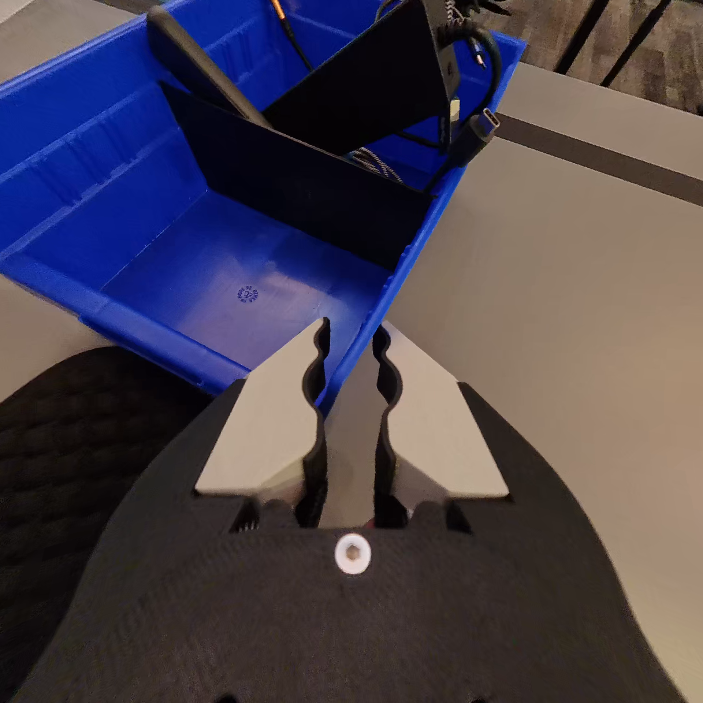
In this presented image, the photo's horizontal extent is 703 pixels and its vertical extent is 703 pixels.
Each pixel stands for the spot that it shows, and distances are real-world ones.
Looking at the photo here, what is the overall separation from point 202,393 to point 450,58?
23.3 cm

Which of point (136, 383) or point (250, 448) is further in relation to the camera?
point (136, 383)

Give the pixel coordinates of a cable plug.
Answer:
[481,127]

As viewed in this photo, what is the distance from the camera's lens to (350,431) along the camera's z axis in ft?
0.628

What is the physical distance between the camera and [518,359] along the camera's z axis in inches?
8.76

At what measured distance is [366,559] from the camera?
0.050m

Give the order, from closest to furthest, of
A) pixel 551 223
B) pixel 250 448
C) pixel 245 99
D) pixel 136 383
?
pixel 250 448 → pixel 136 383 → pixel 245 99 → pixel 551 223

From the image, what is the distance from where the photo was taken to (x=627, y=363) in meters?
0.228

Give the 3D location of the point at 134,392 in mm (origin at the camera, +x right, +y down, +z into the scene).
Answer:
(-127, 24, 172)

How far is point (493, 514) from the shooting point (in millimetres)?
60

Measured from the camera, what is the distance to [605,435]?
20.3cm

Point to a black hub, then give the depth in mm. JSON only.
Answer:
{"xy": [365, 87], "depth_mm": 178}

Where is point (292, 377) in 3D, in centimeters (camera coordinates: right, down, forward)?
(-1.9, 0.8, 9.5)

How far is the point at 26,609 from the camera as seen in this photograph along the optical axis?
130 millimetres

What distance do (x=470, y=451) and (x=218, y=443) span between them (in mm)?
62

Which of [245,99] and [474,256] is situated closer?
[245,99]

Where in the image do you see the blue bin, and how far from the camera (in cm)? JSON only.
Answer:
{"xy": [95, 159], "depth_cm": 18.1}

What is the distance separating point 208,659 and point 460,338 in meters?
0.219

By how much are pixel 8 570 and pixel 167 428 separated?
84 mm

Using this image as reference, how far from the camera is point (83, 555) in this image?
0.139m
